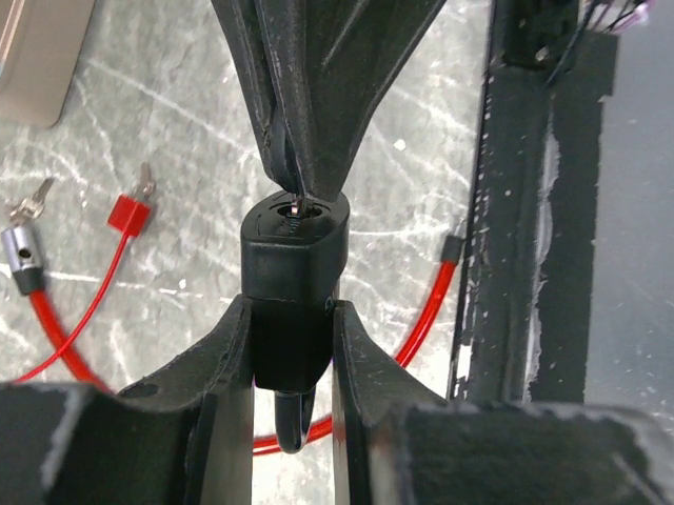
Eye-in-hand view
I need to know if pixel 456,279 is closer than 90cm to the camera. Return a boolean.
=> True
